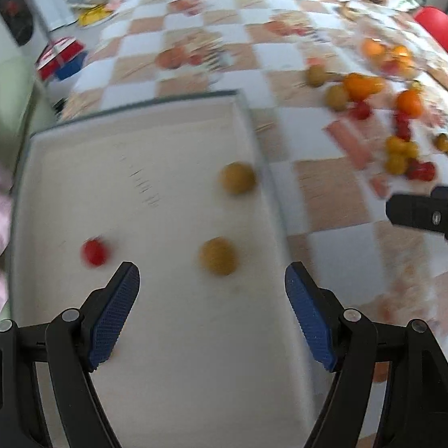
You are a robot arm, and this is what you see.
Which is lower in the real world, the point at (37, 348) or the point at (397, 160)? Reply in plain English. It's the point at (397, 160).
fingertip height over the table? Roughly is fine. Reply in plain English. The tips are 50 mm up.
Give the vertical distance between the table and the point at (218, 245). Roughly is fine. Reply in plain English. Its height is 25 mm.
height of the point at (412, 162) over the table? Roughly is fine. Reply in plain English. It's 15 mm up.
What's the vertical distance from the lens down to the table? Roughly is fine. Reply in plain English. The camera is at 183 mm.
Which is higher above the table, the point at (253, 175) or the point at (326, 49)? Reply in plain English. The point at (253, 175) is higher.
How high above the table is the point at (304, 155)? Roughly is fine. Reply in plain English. Its height is 0 mm.
